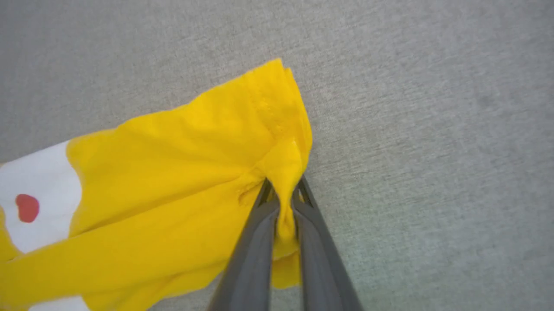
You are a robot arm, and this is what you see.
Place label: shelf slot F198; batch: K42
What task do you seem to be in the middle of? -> Handling or folding cloth
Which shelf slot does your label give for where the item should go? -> F198
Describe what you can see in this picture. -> A dark gripper is pinching the end of a bunched yellow cloth with white patches, one bearing a red spot, on a plain grey surface.
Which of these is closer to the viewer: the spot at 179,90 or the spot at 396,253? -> The spot at 396,253
